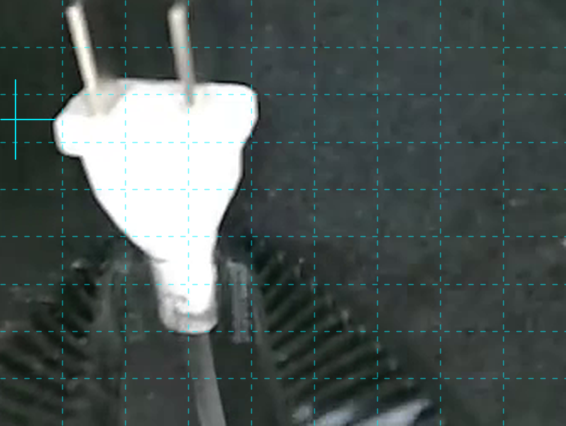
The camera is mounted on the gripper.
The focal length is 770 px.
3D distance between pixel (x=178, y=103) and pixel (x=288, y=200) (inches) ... 0.9
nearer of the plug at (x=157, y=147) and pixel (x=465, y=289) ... plug at (x=157, y=147)
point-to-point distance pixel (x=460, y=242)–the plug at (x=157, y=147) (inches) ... 1.8
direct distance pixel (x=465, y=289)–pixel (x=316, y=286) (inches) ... 0.9
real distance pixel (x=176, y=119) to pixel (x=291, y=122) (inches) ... 0.6
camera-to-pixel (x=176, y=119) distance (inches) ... 3.8
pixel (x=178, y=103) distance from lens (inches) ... 3.8
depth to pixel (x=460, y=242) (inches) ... 4.4
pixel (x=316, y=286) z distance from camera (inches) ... 4.3
